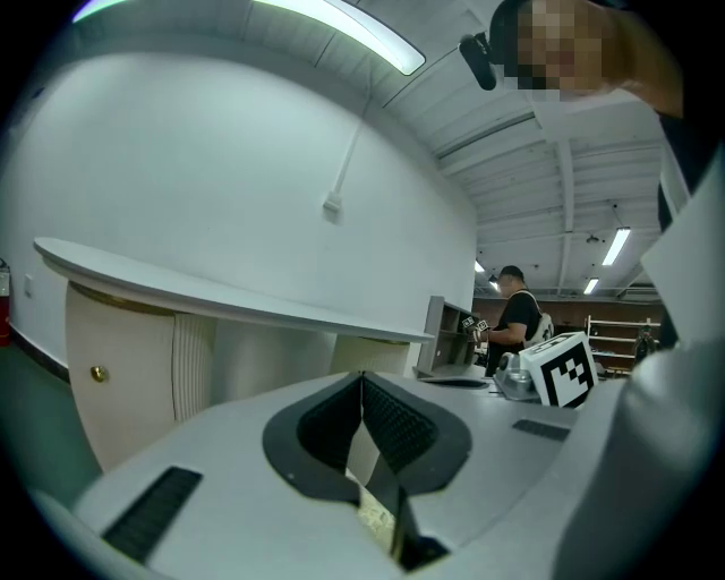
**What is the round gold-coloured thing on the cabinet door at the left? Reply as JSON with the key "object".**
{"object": "knob"}

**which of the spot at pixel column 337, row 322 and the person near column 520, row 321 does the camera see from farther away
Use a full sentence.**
Seen from the camera, of the spot at pixel column 337, row 322 and the person near column 520, row 321 the further one is the person near column 520, row 321.

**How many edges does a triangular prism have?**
Nine edges

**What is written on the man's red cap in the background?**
The cap of the man in the background is black, not red, and no writing can be made out on it.

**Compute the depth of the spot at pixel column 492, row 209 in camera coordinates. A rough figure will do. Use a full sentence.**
Judging by eye, the spot at pixel column 492, row 209 is 2009 millimetres from the camera.

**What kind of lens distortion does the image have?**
Strong fisheye distortion, with dark corners

